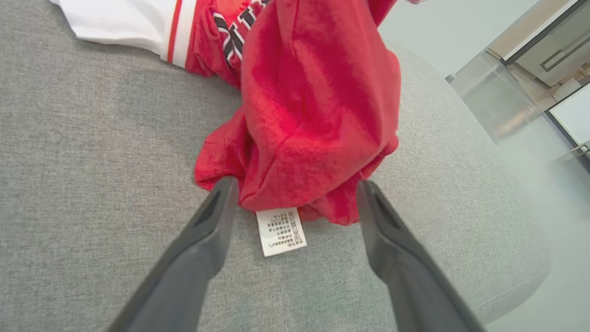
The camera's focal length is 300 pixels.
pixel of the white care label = [282, 230]
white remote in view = NO
